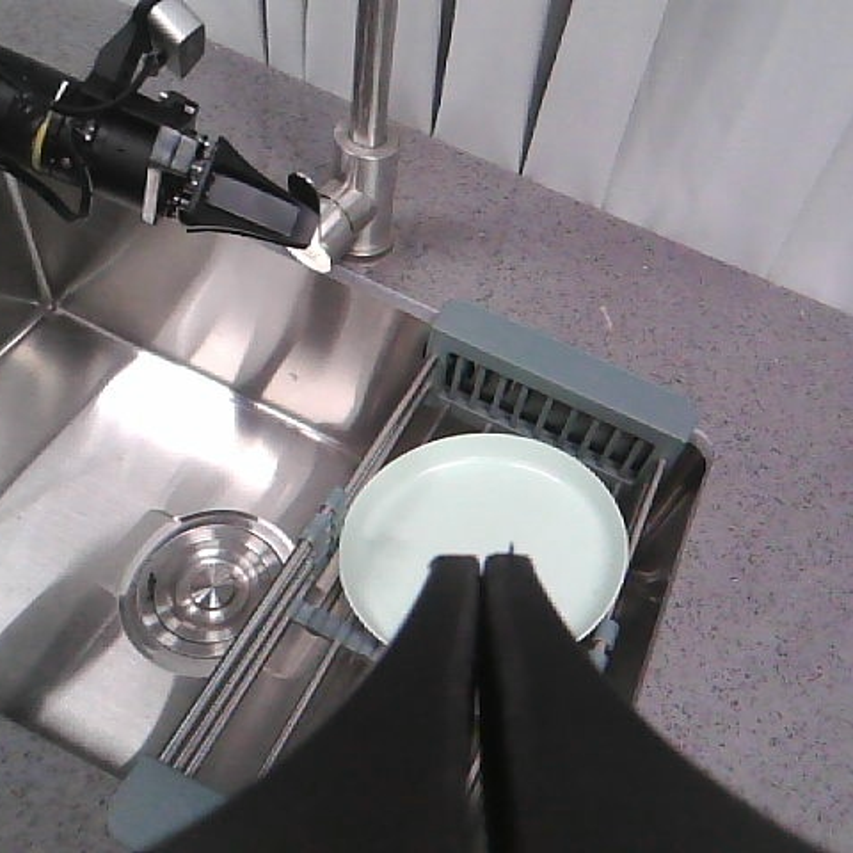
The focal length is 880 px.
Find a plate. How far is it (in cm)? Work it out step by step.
Position in the image: (482, 496)
Opposite edges: (341, 540), (627, 533)
Size in pixels = √((627 − 341)² + (540 − 533)²) = 286 px
Real size ≈ 18.1 cm
Distance from the camera = focal length × real size ÷ size in pixels = 880 × 18.1 ÷ 286 = 55.7 cm
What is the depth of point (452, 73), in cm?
67.7
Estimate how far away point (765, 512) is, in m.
0.56
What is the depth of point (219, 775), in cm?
49.8
